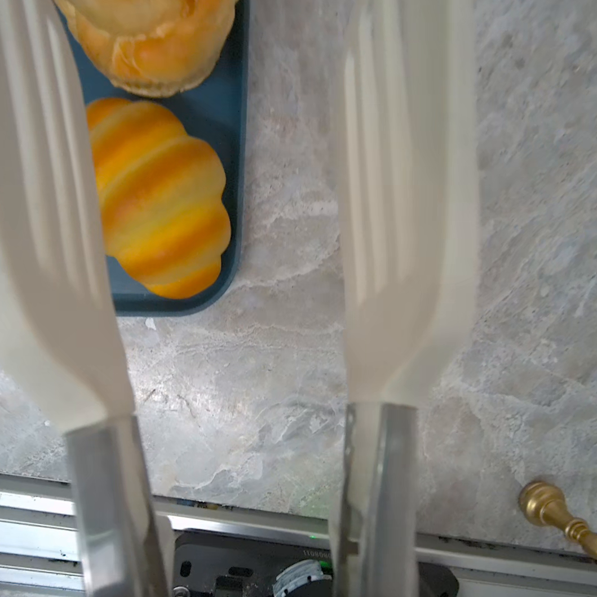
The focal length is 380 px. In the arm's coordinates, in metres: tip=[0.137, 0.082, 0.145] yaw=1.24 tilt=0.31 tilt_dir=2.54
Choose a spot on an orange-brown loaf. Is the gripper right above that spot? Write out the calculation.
Orange-brown loaf: pixel (160, 176)
Spot straight below the gripper: (232, 379)
Offset right in the picture ≈ -0.030 m
Offset up in the picture ≈ 0.099 m
Picture right, in the arm's axes = (cos(yaw), sin(yaw)) = (cos(1.24), sin(1.24)) = (0.325, 0.946)
Picture up, in the arm's axes = (-sin(yaw), cos(yaw)) = (-0.946, 0.325)
Move = offset right · picture right + offset up · picture up = -0.030 · (0.325, 0.946) + 0.099 · (-0.946, 0.325) = (-0.103, 0.004) m
Target = tip + move = (0.137, 0.082) + (-0.103, 0.004) = (0.034, 0.086) m
Length of the move = √((-0.103)² + 0.004²) = 0.103 m
Lined up (within 0.02 m)? 0.103 ≥ 0.02, so no
